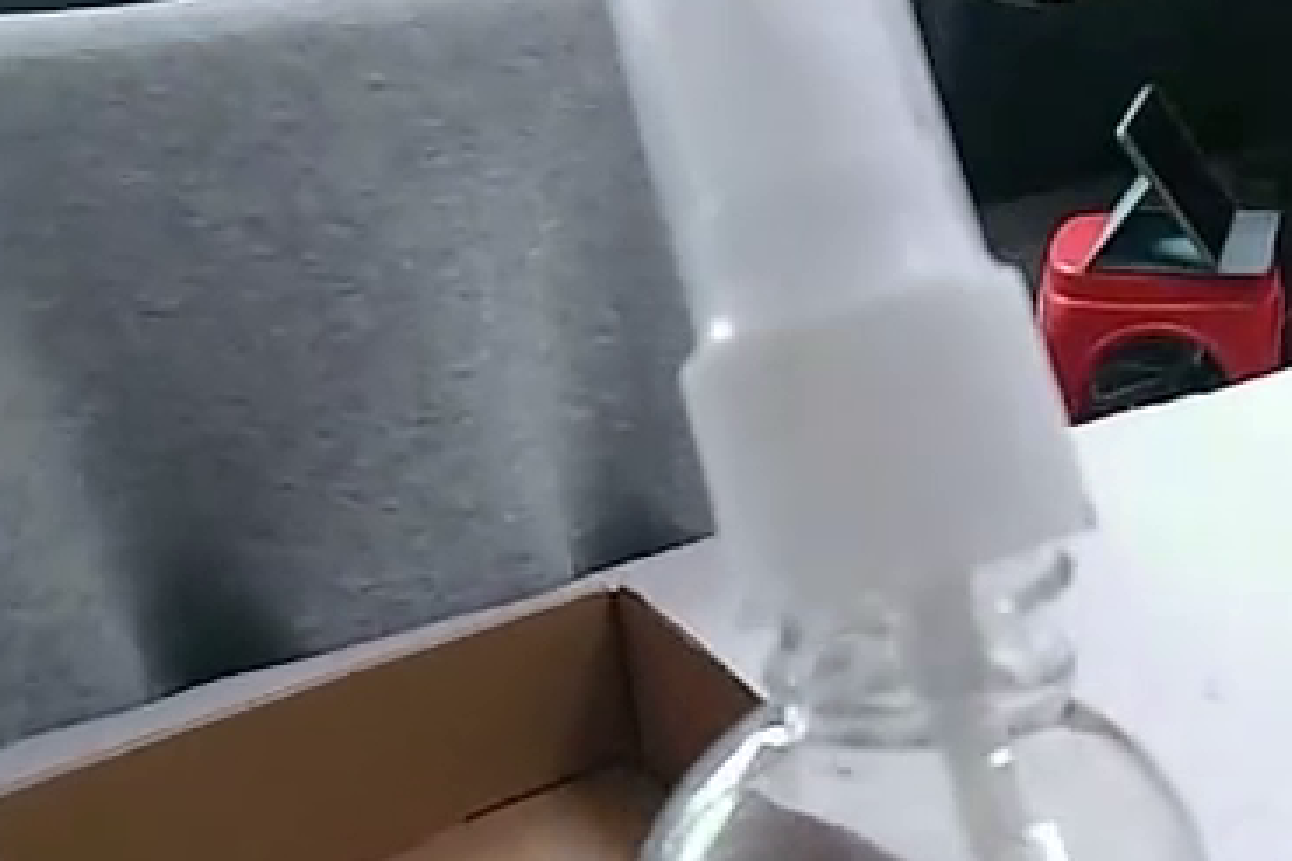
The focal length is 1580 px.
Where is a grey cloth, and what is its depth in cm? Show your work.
Pixel: (152, 309)
Edges: (144, 8), (220, 672)
Size in pixels = sqrt((220 - 144)**2 + (672 - 8)**2) = 668 px
True size ~ 19.4 cm
Depth = focal length * true size / size in pixels = 1580 * 19.4 / 668 = 45.9 cm
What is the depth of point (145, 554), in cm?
47.1
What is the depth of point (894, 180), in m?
0.096
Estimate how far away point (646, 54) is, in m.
0.100
